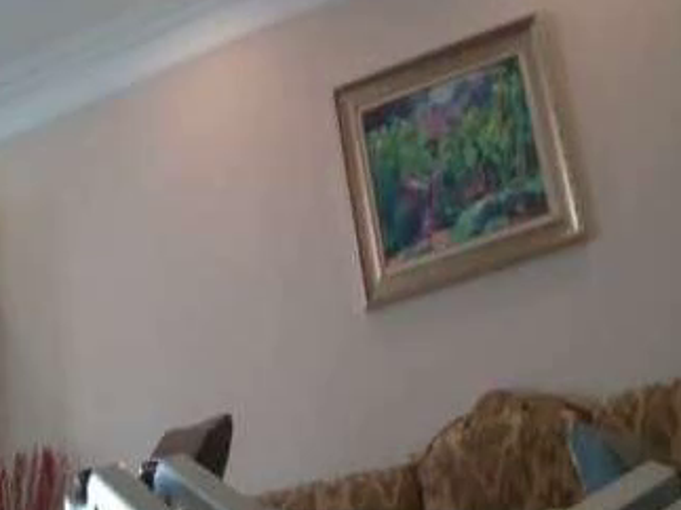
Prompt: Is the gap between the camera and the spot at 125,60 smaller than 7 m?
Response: yes

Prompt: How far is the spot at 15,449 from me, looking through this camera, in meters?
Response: 2.834 m

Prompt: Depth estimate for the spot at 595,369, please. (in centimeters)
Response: 229.9 cm

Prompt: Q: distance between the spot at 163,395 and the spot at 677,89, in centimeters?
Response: 207.3 cm

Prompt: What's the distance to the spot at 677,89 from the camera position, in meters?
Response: 2.339 m

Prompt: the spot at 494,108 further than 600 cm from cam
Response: no

